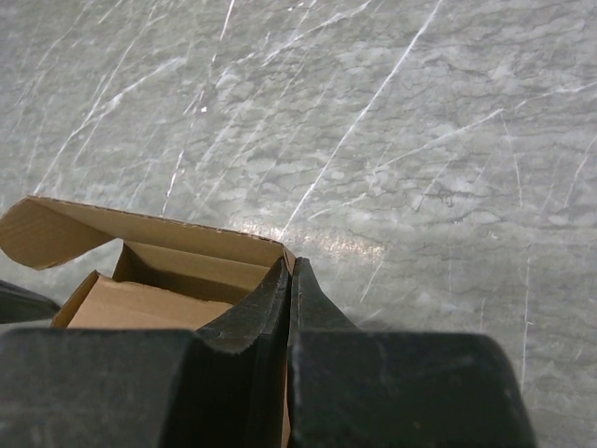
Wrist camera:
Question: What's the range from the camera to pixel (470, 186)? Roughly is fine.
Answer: Estimated at 24 cm.

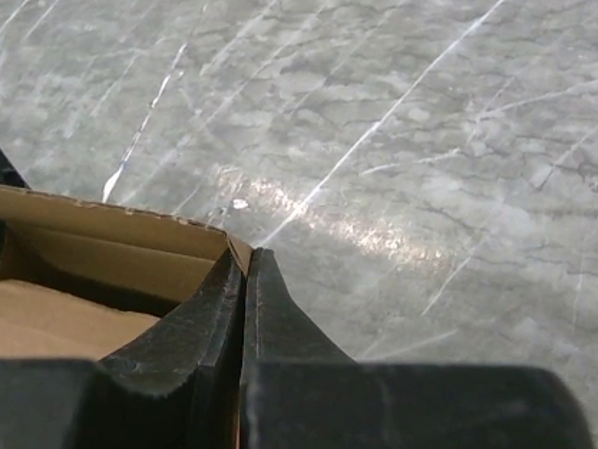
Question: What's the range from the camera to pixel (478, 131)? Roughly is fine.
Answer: Estimated at 26 cm.

